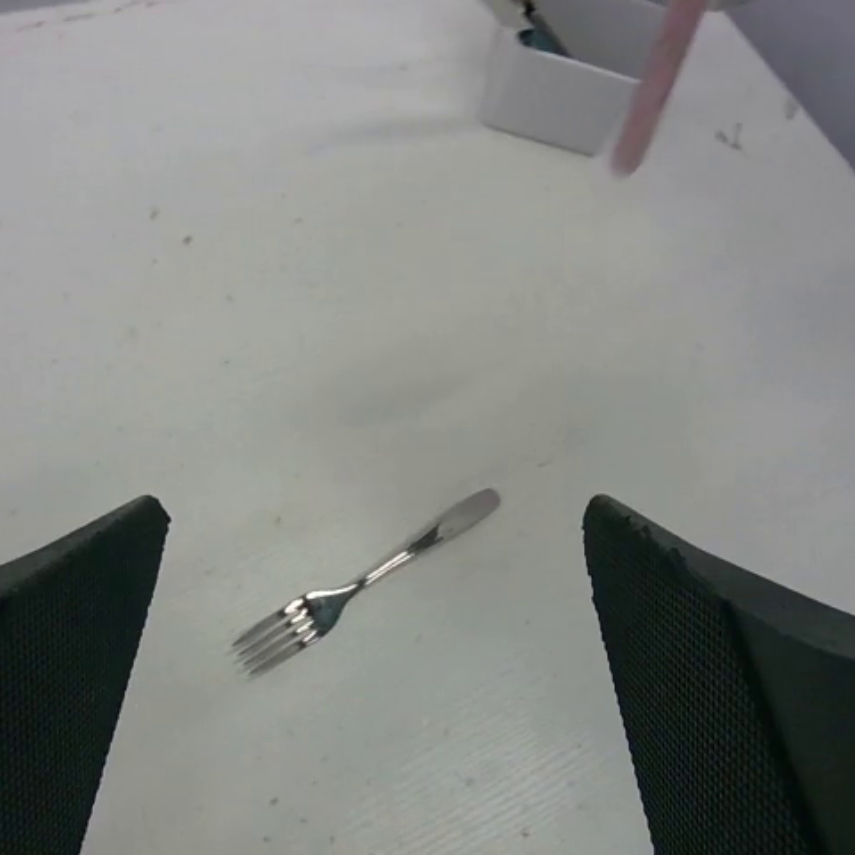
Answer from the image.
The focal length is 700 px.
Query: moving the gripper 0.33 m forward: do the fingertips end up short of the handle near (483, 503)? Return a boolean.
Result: False
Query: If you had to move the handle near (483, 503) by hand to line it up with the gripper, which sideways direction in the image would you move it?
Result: Left
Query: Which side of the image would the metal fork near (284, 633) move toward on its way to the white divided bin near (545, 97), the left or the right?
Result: Right
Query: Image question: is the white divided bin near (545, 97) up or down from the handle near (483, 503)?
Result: Up
